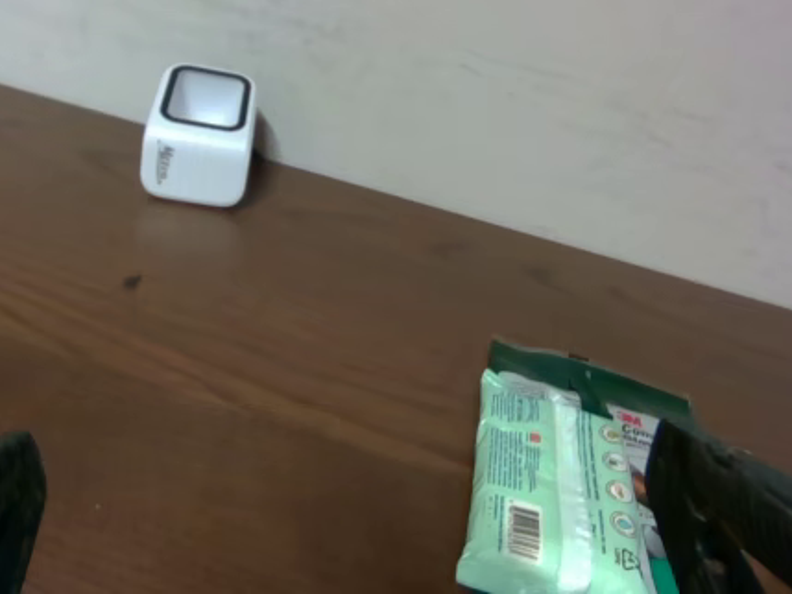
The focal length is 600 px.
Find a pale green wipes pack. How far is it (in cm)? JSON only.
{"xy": [554, 535], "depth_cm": 26.3}
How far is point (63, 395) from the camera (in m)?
0.311
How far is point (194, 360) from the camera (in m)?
0.355
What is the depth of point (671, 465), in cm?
8.8
